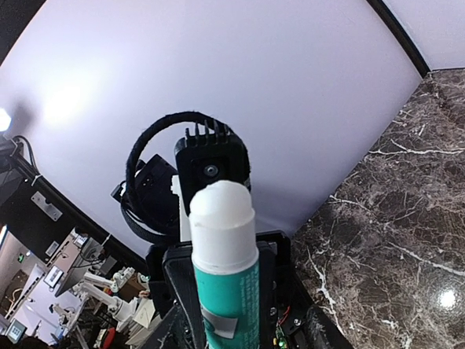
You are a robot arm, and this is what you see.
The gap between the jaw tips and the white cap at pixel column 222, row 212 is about 46 millimetres.
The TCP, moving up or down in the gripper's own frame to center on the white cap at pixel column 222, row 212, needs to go 45 millimetres up.
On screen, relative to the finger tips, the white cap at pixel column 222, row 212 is higher.
